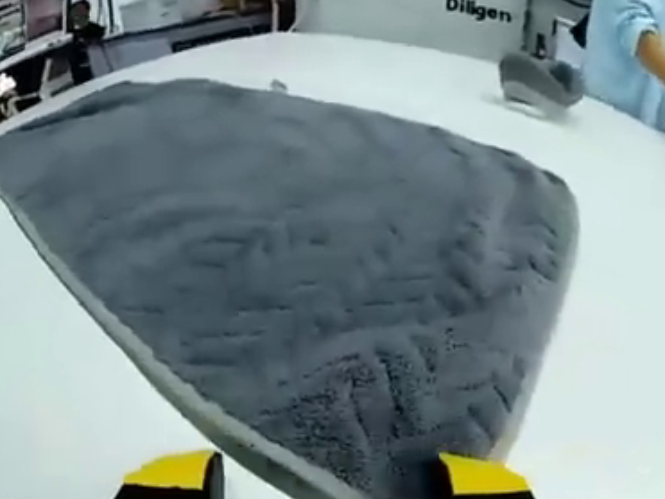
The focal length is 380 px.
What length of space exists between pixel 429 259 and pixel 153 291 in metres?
0.149

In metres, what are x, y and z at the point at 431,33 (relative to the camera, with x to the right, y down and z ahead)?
(0.684, -1.518, 2.268)

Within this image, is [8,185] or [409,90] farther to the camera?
[409,90]

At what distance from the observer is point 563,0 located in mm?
1688

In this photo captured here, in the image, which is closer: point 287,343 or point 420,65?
point 287,343

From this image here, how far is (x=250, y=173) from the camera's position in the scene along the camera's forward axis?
0.907 ft

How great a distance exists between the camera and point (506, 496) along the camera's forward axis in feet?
0.236

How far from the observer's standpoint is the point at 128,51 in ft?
6.558

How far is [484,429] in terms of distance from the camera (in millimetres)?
125

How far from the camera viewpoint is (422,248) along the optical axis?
0.212 meters

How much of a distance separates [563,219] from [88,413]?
31.7cm

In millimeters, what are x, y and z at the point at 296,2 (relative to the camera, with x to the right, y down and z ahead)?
(-252, -1812, 2333)

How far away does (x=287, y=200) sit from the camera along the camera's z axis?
24.8 centimetres

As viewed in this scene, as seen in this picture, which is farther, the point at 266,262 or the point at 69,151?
the point at 69,151

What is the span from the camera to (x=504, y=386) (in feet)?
0.457

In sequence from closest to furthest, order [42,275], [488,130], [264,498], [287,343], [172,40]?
[264,498] → [287,343] → [42,275] → [488,130] → [172,40]

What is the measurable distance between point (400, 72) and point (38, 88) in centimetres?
249.2

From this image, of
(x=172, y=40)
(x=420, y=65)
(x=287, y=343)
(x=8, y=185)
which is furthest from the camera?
(x=172, y=40)

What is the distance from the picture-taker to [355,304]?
17.6 centimetres

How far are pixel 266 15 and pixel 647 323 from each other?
2.871m

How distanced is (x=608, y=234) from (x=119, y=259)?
354 millimetres

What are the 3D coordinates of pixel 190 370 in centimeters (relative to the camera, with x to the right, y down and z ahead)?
(-5.9, 5.0, 14.4)

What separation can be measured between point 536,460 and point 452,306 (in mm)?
84
